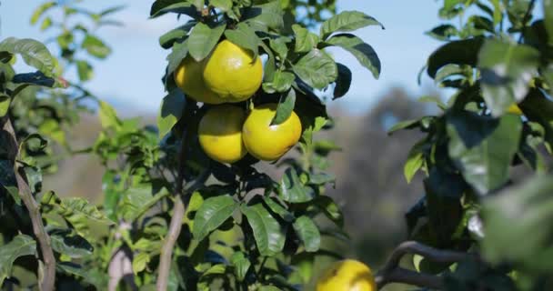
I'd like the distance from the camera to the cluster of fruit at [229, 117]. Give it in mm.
Approximately 1579mm.
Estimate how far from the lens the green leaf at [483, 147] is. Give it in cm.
Approximately 120.7cm.
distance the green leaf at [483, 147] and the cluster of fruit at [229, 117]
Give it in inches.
Approximately 19.2in.
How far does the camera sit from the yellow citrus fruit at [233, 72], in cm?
Approximately 144.7cm.
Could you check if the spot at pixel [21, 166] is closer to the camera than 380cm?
Yes.
